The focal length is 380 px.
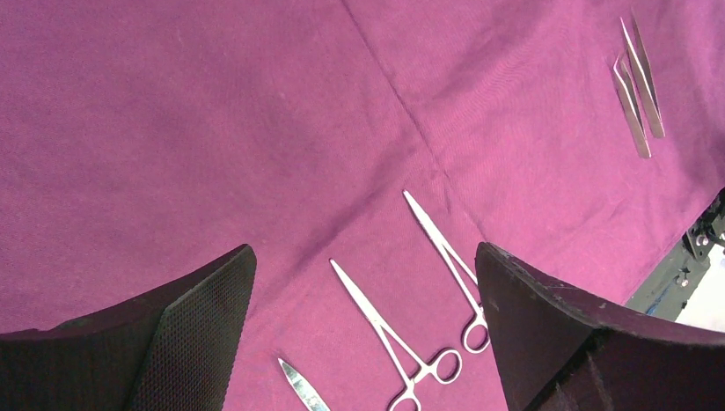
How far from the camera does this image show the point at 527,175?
31.0 centimetres

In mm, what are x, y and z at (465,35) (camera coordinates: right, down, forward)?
(72, -118, 261)

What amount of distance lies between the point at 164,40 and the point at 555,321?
0.203 metres

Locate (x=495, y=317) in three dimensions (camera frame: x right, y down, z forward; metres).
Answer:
(0.044, 0.037, 0.126)

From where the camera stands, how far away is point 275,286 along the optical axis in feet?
0.758

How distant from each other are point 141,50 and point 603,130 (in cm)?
36.6

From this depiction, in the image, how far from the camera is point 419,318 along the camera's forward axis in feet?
0.935

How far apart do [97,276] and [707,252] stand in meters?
0.621

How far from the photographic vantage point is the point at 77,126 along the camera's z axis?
0.176 m

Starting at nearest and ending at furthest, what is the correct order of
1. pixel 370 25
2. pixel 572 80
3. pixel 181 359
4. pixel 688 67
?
pixel 181 359 → pixel 370 25 → pixel 572 80 → pixel 688 67

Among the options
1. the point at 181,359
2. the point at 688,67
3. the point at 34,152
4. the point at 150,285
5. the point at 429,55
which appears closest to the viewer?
the point at 181,359

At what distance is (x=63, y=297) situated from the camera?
0.184 meters

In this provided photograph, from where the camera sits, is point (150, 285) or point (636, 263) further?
point (636, 263)

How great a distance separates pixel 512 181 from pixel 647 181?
19.4 cm

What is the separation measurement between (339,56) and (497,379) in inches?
11.78

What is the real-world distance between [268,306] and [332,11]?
7.04 inches

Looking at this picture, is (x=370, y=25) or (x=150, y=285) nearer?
(x=150, y=285)

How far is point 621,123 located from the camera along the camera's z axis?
0.355m

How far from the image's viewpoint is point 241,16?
0.650ft

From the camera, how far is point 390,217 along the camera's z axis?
0.259 metres

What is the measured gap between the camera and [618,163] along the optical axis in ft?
1.187

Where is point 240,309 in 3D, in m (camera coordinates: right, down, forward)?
(-0.042, 0.036, 0.132)

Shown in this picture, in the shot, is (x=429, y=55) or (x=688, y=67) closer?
(x=429, y=55)
